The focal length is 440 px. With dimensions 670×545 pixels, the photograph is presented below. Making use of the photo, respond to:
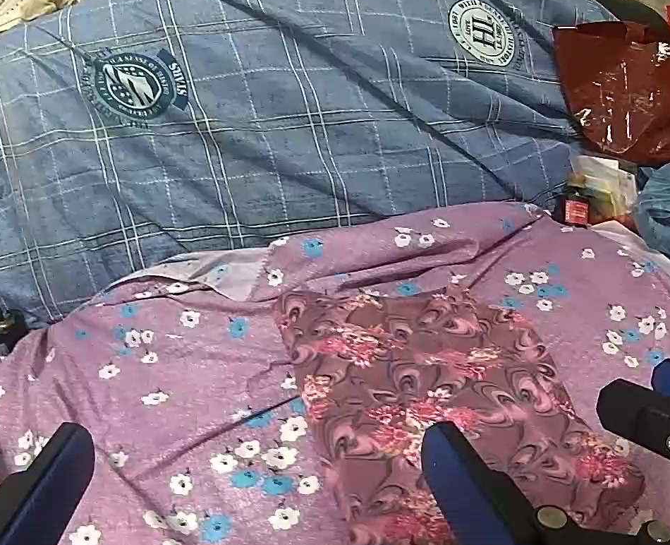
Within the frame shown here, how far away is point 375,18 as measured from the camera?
0.56 metres

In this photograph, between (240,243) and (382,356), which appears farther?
(240,243)

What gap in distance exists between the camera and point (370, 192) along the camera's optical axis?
593 millimetres

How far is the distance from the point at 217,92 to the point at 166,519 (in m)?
0.50

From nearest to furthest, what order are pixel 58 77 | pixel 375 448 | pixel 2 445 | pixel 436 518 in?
pixel 436 518
pixel 375 448
pixel 2 445
pixel 58 77

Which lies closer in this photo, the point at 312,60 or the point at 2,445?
the point at 2,445

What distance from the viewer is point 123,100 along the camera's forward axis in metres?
0.49

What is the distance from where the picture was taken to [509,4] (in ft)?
1.98

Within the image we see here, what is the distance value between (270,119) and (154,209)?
0.630 feet

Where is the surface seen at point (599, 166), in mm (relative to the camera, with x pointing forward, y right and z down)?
(606, 442, -177)

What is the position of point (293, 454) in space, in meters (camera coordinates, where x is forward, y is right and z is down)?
(0.324, -0.030, 0.144)

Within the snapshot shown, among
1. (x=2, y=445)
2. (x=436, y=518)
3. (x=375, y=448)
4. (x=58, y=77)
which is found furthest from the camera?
(x=58, y=77)

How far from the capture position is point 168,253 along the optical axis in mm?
540

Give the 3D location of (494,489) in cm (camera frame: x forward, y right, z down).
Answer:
(8.0, 3.6, 4.5)

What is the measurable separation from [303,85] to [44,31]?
0.39 m

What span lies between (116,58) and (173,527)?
1.824 ft

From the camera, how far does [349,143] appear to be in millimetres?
575

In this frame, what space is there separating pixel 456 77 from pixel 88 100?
0.51 meters

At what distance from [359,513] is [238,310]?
29.2 cm

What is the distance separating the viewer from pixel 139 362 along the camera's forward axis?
1.387 ft

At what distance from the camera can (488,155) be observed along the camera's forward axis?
24.59 inches

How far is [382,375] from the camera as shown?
345mm
